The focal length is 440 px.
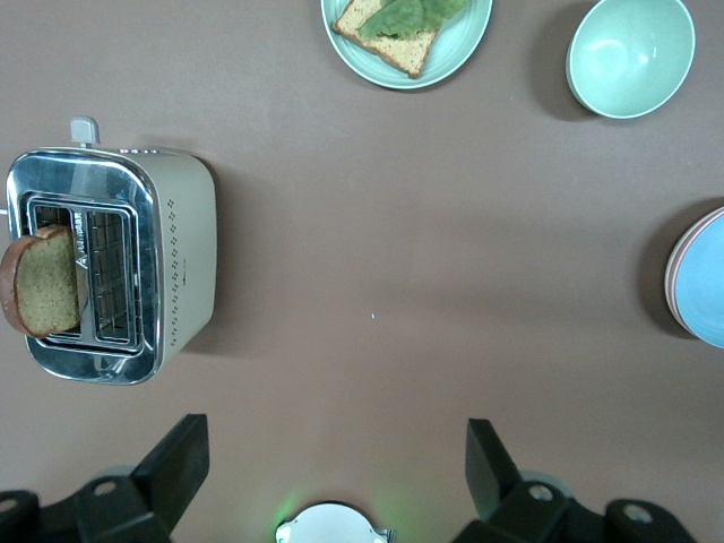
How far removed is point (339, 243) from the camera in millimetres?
607

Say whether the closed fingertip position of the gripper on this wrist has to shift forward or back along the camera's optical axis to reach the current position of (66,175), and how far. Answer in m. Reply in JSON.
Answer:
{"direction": "forward", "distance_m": 0.258}

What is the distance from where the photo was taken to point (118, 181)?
1.384 ft

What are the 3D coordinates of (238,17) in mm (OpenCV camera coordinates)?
(-157, -318, 534)

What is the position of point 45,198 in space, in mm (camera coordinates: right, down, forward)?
(-315, -77, 428)

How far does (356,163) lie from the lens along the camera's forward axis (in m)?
0.578

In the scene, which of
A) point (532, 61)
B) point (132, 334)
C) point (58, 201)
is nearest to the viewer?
point (58, 201)

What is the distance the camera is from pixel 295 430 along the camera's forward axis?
688 millimetres

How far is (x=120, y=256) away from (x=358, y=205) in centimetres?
29.1

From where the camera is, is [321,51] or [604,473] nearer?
[321,51]

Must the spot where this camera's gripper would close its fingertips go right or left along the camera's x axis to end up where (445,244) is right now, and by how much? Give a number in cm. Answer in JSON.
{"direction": "right", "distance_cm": 11.9}

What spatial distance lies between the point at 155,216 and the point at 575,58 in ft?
1.638

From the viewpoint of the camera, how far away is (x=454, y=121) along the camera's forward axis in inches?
22.00

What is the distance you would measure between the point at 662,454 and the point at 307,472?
21.95 inches

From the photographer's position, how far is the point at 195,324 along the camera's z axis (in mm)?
560

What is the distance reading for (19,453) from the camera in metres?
0.715

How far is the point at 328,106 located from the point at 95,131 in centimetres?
26.6

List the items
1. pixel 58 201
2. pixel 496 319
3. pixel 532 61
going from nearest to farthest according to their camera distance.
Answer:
pixel 58 201, pixel 532 61, pixel 496 319

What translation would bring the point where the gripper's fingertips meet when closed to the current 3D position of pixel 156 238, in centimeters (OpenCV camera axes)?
(-19.9, -10.1, 27.2)

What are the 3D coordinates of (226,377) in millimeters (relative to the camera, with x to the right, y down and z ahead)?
(-211, 154, 667)

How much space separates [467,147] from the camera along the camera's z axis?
22.31 inches

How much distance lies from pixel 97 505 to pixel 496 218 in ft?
1.839

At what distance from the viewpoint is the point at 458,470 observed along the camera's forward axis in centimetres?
69.6

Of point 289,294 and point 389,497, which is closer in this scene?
point 289,294

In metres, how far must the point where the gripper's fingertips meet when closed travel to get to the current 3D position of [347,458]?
0.581

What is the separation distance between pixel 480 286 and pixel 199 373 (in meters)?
0.438

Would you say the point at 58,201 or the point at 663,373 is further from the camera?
the point at 663,373
